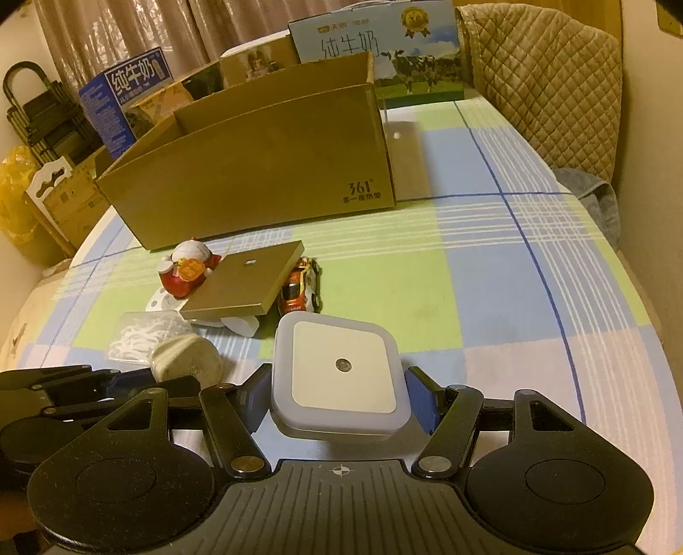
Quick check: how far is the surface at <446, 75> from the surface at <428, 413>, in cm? About 55.3cm
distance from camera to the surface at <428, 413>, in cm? About 10.0cm
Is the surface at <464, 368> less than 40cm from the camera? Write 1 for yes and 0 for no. 1
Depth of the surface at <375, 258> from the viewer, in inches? About 10.5in
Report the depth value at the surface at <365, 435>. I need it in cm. About 10.8cm
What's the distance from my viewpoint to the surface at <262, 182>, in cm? About 28.6cm
